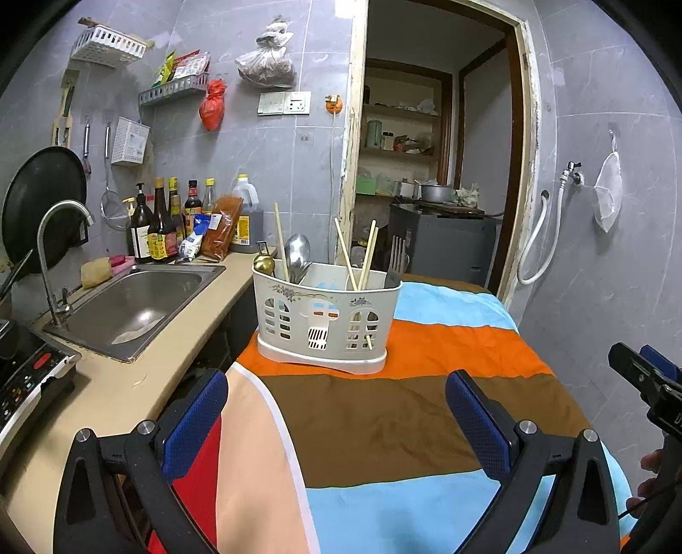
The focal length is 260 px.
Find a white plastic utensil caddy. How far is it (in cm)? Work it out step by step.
Location: (316, 322)
Edge pixels: (257, 306), (390, 325)
Span in the image = √((390 - 257)² + (325 - 306)²) = 134 px
Actual span ≈ 17.3 cm
Depth = focal length × actual span / span in the image = 260 × 17.3 / 134 = 33.6 cm
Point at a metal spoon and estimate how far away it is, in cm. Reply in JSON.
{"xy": [297, 249], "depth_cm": 35.6}
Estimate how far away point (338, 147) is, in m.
0.75
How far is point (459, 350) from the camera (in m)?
0.40
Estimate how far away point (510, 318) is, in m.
0.53
